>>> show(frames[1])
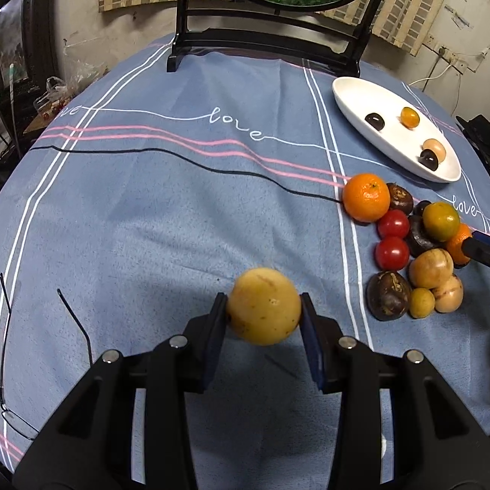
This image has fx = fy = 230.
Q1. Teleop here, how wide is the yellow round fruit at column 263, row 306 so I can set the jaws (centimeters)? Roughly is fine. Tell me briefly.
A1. Roughly 4 cm.

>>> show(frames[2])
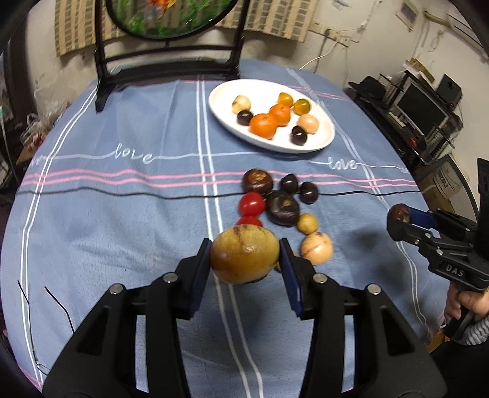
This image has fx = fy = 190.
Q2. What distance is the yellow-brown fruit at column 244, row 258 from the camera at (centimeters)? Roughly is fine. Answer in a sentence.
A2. I'd say 10 cm.

